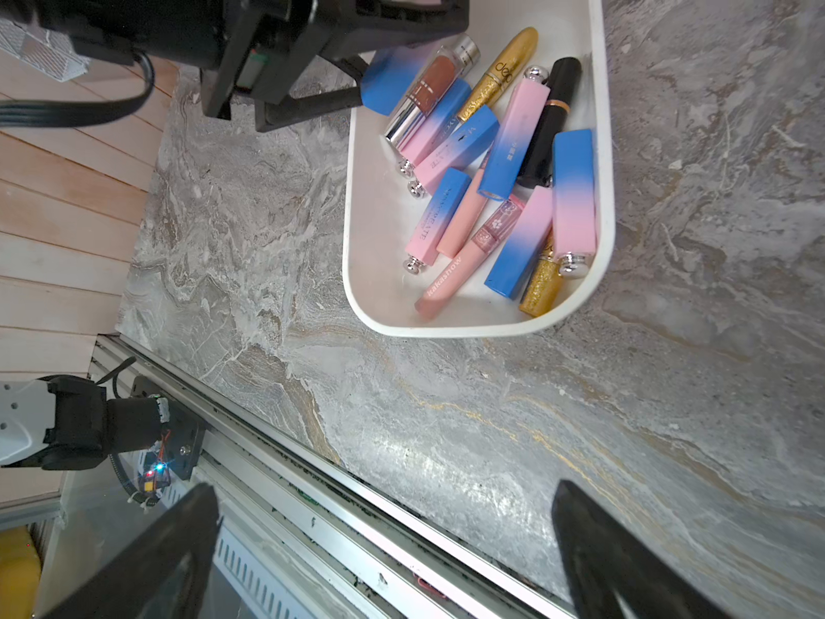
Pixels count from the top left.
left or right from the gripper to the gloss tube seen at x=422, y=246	right
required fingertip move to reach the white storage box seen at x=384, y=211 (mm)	7 left, 24 up, 231 forward
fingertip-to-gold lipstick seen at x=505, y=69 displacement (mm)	86 right, 120 up, 249 forward
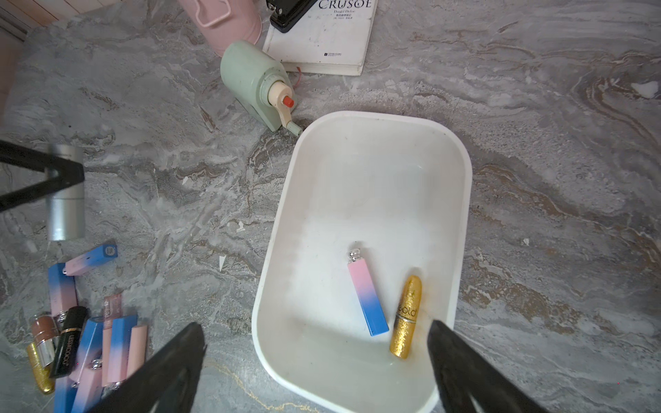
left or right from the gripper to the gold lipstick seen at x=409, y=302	right
